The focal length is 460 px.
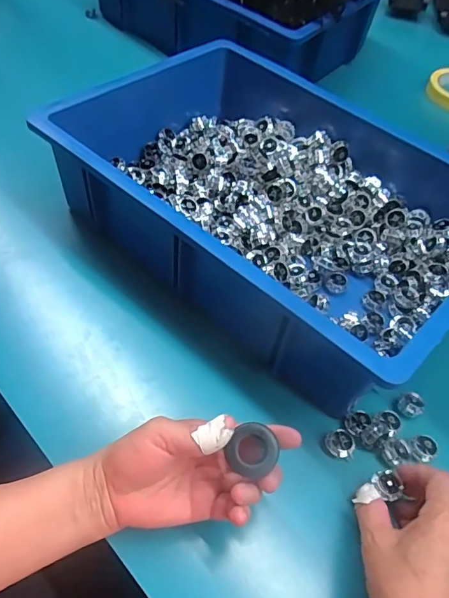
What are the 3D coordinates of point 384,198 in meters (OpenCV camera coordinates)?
(0.199, -0.121, 0.604)

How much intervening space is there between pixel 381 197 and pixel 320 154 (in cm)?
9.4

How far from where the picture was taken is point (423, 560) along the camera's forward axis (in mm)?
281

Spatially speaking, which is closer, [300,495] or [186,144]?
[300,495]

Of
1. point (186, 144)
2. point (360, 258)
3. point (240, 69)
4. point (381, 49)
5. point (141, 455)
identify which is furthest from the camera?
point (381, 49)

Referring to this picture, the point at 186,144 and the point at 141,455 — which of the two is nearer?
the point at 141,455

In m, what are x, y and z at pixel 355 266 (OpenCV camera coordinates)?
(0.151, -0.034, 0.548)

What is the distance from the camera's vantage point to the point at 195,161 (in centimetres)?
59.7

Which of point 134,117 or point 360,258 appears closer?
point 360,258

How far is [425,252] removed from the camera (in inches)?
21.43

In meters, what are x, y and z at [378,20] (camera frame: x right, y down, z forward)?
(0.346, -0.620, 1.147)

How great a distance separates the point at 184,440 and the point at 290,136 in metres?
0.46

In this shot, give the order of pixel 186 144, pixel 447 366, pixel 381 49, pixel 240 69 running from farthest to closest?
1. pixel 381 49
2. pixel 240 69
3. pixel 186 144
4. pixel 447 366

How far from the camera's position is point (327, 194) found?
590mm

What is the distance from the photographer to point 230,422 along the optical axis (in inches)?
12.15

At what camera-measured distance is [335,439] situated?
0.40 meters

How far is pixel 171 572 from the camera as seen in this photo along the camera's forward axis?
1.075 ft

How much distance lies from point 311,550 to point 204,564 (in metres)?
0.09

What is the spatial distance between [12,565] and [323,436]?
0.27m

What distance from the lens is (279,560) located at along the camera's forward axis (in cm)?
33.7

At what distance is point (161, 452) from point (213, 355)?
0.13m

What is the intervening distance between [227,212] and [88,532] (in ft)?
1.26

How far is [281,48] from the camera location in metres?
0.77
